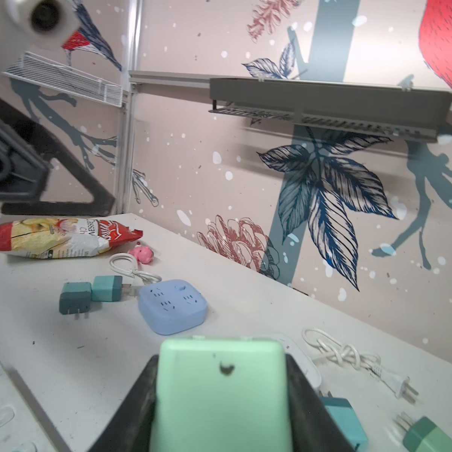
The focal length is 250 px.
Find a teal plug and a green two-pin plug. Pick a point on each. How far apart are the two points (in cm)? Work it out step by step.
Teal plug: at (108, 286), depth: about 42.2 cm
Green two-pin plug: at (424, 438), depth: about 27.9 cm
Difference in the image plane: about 43.0 cm
Depth difference = 42.2 - 27.9 = 14.3 cm
Straight-line distance = sqrt(difference in the image plane^2 + depth difference^2) = sqrt(43.0^2 + 14.3^2) = 45.3 cm
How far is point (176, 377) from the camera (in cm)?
7.6
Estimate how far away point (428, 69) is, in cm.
46.3
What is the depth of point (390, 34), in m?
0.489
